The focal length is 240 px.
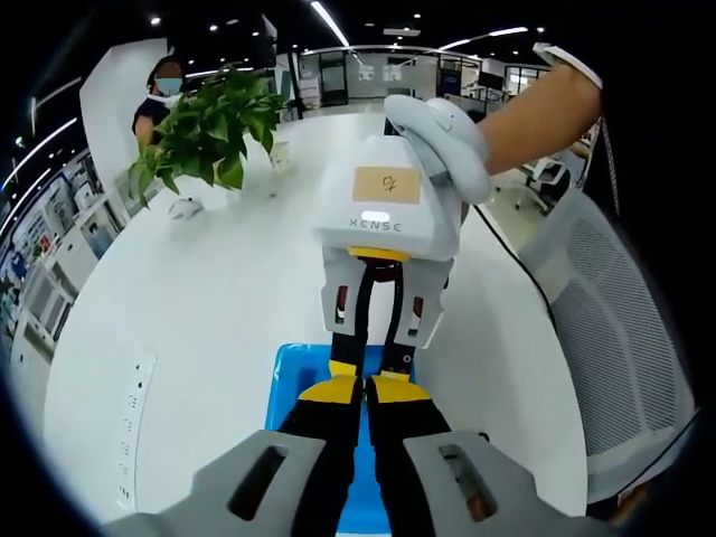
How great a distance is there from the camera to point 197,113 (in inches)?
11.96

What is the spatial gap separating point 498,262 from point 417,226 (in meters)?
0.317

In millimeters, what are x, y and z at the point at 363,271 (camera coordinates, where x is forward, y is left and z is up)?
(153, 0, -1)

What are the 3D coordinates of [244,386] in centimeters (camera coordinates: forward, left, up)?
(22.0, 13.4, -13.2)

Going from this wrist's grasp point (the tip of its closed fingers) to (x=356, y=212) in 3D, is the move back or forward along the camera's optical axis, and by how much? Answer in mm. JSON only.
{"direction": "back", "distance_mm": 26}

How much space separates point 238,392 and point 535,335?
369 millimetres

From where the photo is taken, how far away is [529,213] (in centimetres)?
174.9

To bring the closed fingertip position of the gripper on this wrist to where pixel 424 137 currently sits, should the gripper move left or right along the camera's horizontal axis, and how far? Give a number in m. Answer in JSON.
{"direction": "right", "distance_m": 0.023}

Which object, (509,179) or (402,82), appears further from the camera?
(402,82)

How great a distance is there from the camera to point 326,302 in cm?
16.1

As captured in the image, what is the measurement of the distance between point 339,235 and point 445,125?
6.4 centimetres

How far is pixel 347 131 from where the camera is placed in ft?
3.094

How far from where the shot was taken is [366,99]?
4.823m

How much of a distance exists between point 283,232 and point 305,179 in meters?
0.228

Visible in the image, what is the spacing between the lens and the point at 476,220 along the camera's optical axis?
414mm

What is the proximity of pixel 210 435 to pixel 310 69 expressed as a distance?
666.9 cm

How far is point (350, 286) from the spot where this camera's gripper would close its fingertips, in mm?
63

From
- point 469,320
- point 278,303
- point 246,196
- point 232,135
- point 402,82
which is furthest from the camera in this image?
point 402,82

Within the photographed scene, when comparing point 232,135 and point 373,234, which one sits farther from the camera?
point 232,135

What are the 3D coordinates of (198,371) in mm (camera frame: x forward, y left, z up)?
(226, 208, -129)

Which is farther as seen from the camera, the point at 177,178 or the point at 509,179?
the point at 509,179

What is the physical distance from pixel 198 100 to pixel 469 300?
64.5cm

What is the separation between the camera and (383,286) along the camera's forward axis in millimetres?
315

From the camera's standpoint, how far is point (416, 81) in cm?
429.4

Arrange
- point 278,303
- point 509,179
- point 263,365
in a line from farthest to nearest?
point 509,179
point 278,303
point 263,365

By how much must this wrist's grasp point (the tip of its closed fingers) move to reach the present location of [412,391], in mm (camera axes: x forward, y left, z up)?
(-27, -17, 8)

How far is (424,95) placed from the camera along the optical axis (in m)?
4.547
